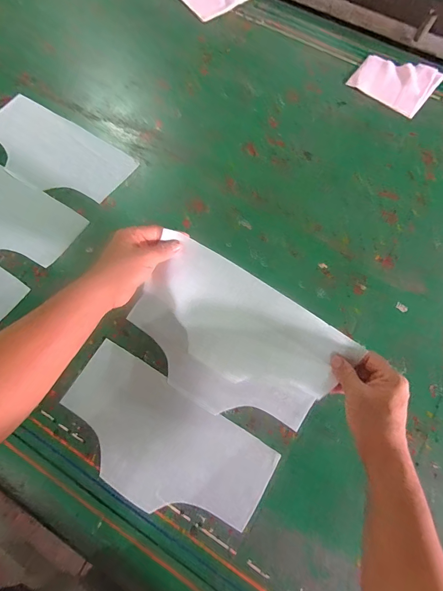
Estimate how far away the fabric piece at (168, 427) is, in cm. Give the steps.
Edges: (70, 386), (255, 511)
Real size ≈ 33.6 cm
Apparent size = √((255 − 70)² + (511 − 386)²) = 223 px
Focal length ≈ 330 px
Distance = focal length × real size ÷ apparent size = 330 × 33.6 ÷ 223 = 49.7 cm
